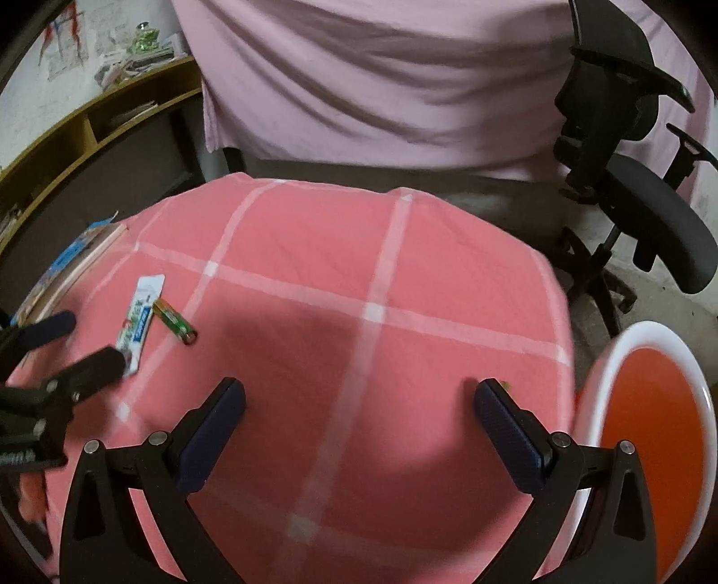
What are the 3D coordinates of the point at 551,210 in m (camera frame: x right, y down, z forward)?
(0.703, -0.321, 0.777)

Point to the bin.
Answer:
[646,431]

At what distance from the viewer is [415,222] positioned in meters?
0.160

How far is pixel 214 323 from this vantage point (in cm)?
12.8

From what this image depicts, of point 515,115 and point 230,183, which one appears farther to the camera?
point 515,115

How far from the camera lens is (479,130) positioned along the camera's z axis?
2.047 feet

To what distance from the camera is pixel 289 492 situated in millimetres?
79

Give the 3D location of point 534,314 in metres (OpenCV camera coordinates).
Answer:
(0.097, 0.008, 0.127)

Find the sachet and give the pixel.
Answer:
(136, 321)

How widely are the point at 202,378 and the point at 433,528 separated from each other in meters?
0.115

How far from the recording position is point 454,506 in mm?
75

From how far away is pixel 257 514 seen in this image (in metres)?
0.072

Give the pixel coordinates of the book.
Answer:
(67, 265)

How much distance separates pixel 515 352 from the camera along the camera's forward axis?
114 millimetres

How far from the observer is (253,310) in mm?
133

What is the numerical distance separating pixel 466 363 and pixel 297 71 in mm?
873

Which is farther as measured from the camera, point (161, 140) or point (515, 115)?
point (161, 140)

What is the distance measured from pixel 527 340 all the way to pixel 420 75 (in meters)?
0.759

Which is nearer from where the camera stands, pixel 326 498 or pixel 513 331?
pixel 326 498

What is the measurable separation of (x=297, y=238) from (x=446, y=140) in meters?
0.735
